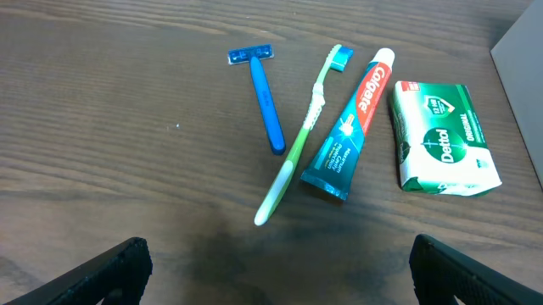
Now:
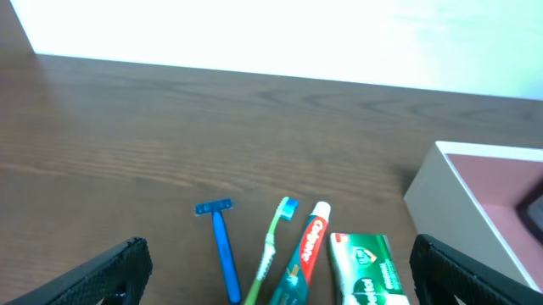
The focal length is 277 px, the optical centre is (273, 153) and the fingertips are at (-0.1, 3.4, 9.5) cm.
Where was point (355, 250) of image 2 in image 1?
[428, 99]
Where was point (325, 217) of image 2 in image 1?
[388, 64]
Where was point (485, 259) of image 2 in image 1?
out of view
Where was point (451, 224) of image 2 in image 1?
out of view
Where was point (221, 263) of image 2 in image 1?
[262, 111]
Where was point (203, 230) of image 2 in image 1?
[239, 78]
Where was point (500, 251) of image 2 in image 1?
out of view
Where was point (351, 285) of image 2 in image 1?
[421, 135]
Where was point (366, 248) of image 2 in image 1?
[442, 98]
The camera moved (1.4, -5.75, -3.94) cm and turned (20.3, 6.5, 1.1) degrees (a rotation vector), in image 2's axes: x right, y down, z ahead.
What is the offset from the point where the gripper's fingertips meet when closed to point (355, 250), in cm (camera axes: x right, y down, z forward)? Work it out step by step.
Same point in image 1: (428, 99)
Lens distortion: small
Without the rotation = (428, 99) rotated by (-20.3, -6.5, -1.1) degrees = (388, 196)
Disparity in y = 196 − 250 = -54 px
Pixels from centre = 196 − 153 = 43 px
Depth = (focal length × move down − pixels from centre × move ahead) ÷ disparity = (277 × (-5.75) − 43 × (-3.94)) ÷ (-54) = (-1592.75 − (-169.42)) ÷ (-54) = -1423.33 ÷ (-54) = 26.4 cm
Right of the camera = (x − centre x) × depth ÷ focal length = (355 − 273) × 26.4 ÷ 277 = 7.8 cm
Down from the camera = (y − centre y) × depth ÷ focal length = (250 − 153) × 26.4 ÷ 277 = 9.2 cm
From the fingertips = (right, down, depth) − fingertips = (7.8, 9.2, 26.4) − (-0.1, 3.4, 9.5) = (7.9, 5.8, 16.9) cm
Between the fingers? no
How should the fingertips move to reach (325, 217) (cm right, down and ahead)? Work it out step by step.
Same point in image 1: (388, 64)
Lens distortion: small
Without the rotation = (388, 64) rotated by (-20.3, -6.5, -1.1) degrees = (347, 165)
Disparity in y = 165 − 217 = -52 px
Pixels from centre = 165 − 153 = 12 px
Depth = (focal length × move down − pixels from centre × move ahead) ÷ disparity = (277 × (-5.75) − 12 × (-3.94)) ÷ (-52) = (-1592.75 − (-47.28)) ÷ (-52) = -1545.47 ÷ (-52) = 29.7 cm
Right of the camera = (x − centre x) × depth ÷ focal length = (325 − 273) × 29.7 ÷ 277 = 5.6 cm
Down from the camera = (y − centre y) × depth ÷ focal length = (217 − 153) × 29.7 ÷ 277 = 6.9 cm
From the fingertips = (right, down, depth) − fingertips = (5.6, 6.9, 29.7) − (-0.1, 3.4, 9.5) = (5.7, 3.5, 20.2) cm
Between the fingers? no
